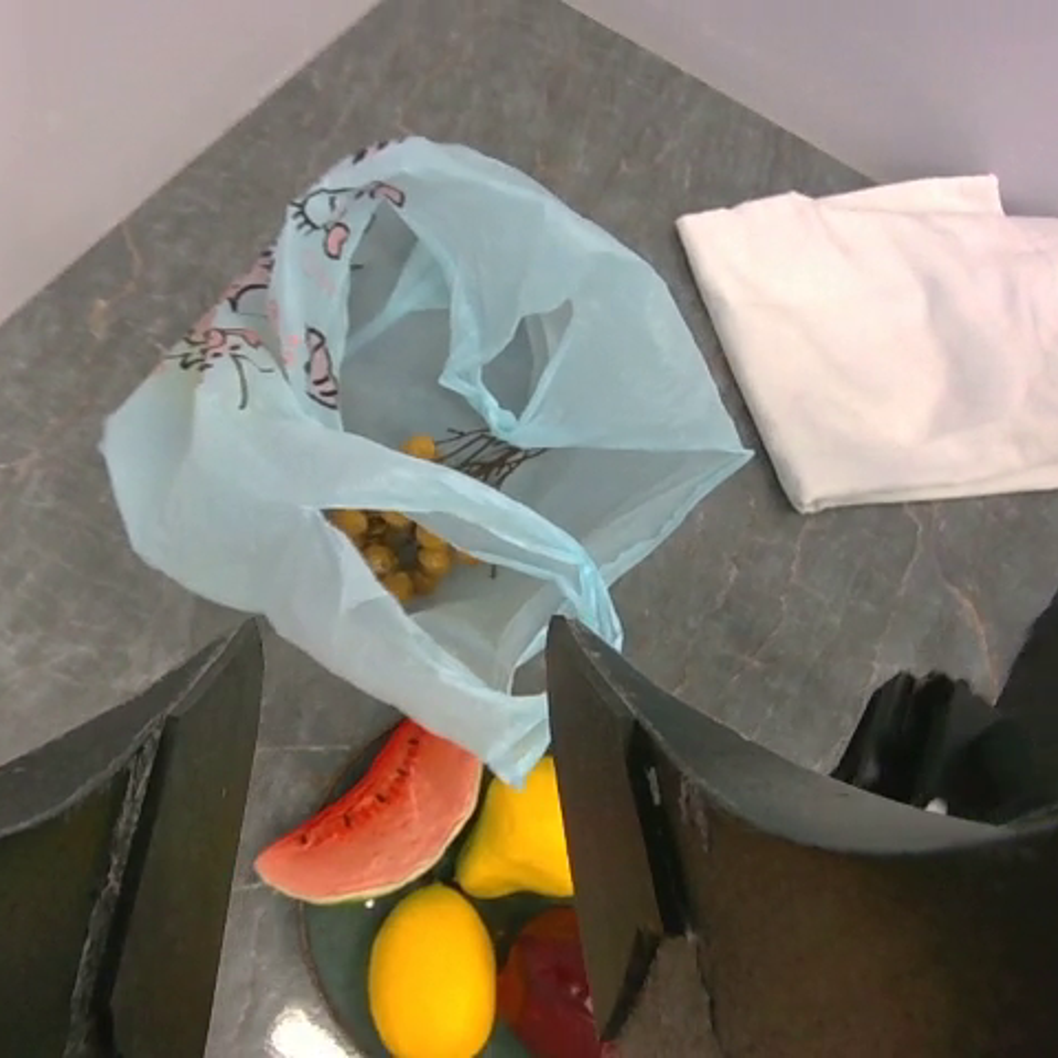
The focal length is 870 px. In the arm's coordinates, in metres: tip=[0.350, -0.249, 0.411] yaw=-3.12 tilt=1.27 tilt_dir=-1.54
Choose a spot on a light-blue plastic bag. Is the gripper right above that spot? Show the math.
Light-blue plastic bag: at (294, 406)
Going straight down, the gripper lands at: (415, 809)
Gap right in the image ≈ -0.063 m
Gap up in the image ≈ 0.193 m
Image right, in the arm's axes = (cos(yaw), sin(yaw)) = (cos(-3.12), sin(-3.12)) = (-1.000, -0.022)
Image up, in the arm's axes = (-sin(yaw), cos(yaw)) = (0.022, -1.000)
Move = gap right * image right + gap up * image up = -0.063 * (-1.000, -0.022) + 0.193 * (0.022, -1.000) = (0.067, -0.192) m
New position = tip + move = (0.350, -0.249) + (0.067, -0.192) = (0.417, -0.441) m
Length of the move = sqrt(0.067^2 + (-0.192)^2) = 0.203 m
Lined up (within 0.02 m)? 0.203 >= 0.02, so no
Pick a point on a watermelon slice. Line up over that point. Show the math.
Watermelon slice: at (391, 825)
Going straight down, the gripper lands at: (415, 809)
Gap right in the image ≈ -0.013 m
Gap up in the image ≈ -0.008 m
Image right, in the arm's axes = (cos(yaw), sin(yaw)) = (cos(-3.12), sin(-3.12)) = (-1.000, -0.022)
Image up, in the arm's axes = (-sin(yaw), cos(yaw)) = (0.022, -1.000)
Move = gap right * image right + gap up * image up = -0.013 * (-1.000, -0.022) + (-0.008) * (0.022, -1.000) = (0.013, 0.008) m
New position = tip + move = (0.350, -0.249) + (0.013, 0.008) = (0.363, -0.241) m
Length of the move = sqrt(0.013^2 + 0.008^2) = 0.015 m
Lined up before moving (within 0.02 m)? 0.015 < 0.02, so yes
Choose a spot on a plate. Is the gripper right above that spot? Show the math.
Plate: at (338, 931)
Going straight down, the gripper lands at: (415, 809)
Gap right in the image ≈ -0.042 m
Gap up in the image ≈ -0.063 m
Image right, in the arm's axes = (cos(yaw), sin(yaw)) = (cos(-3.12), sin(-3.12)) = (-1.000, -0.022)
Image up, in the arm's axes = (-sin(yaw), cos(yaw)) = (0.022, -1.000)
Move = gap right * image right + gap up * image up = -0.042 * (-1.000, -0.022) + (-0.063) * (0.022, -1.000) = (0.041, 0.064) m
New position = tip + move = (0.350, -0.249) + (0.041, 0.064) = (0.391, -0.185) m
Length of the move = sqrt(0.041^2 + 0.064^2) = 0.076 m
Lined up (within 0.02 m)? 0.076 >= 0.02, so no
